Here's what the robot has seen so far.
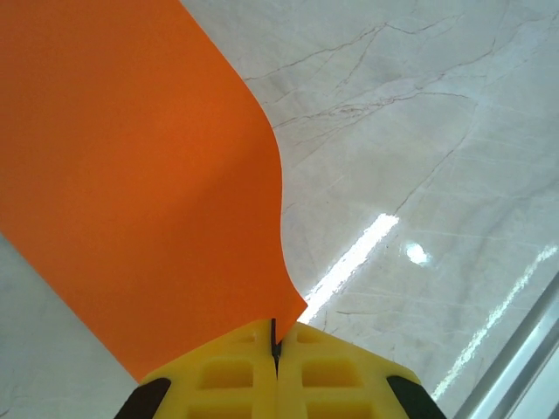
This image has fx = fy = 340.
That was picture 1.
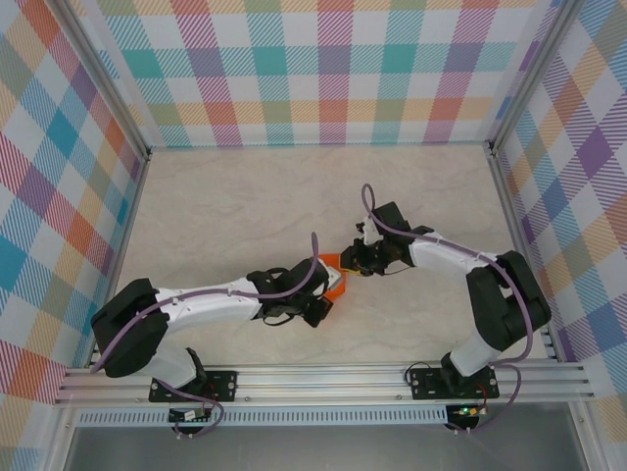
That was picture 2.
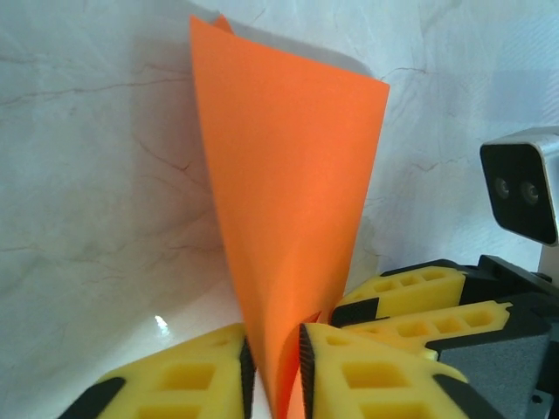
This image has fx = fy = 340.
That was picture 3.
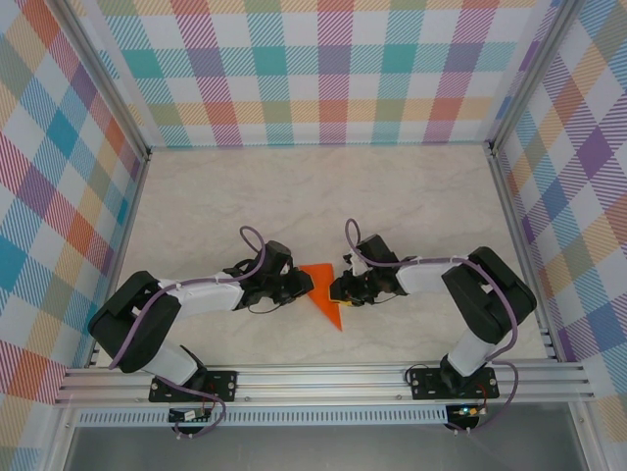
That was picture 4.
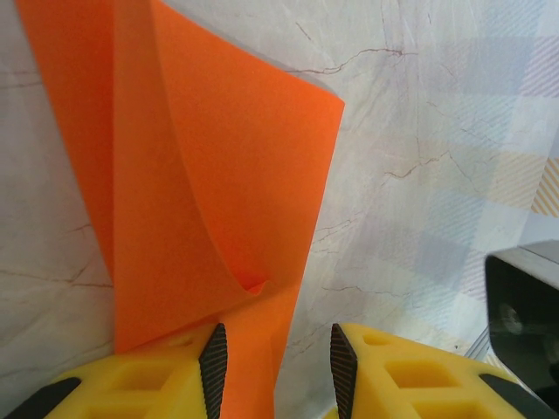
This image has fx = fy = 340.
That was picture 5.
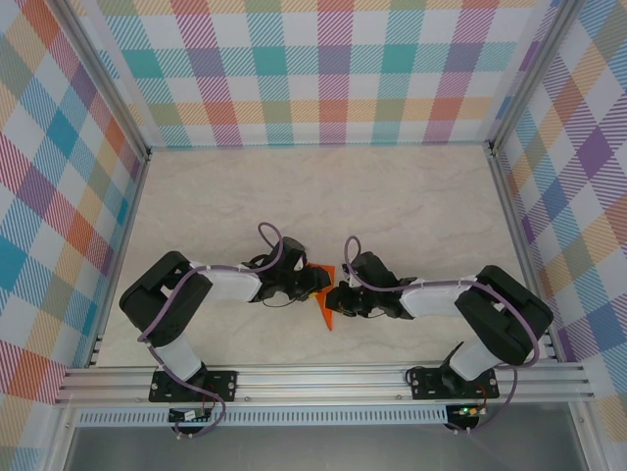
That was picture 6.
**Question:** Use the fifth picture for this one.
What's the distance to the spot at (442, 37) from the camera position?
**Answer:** 14.2 centimetres

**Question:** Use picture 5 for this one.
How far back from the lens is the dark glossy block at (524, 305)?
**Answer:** 10.2 centimetres

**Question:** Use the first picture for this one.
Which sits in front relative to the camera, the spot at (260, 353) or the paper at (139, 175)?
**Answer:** The spot at (260, 353)

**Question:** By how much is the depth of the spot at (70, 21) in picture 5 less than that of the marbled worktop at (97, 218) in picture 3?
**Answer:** 3.1 centimetres

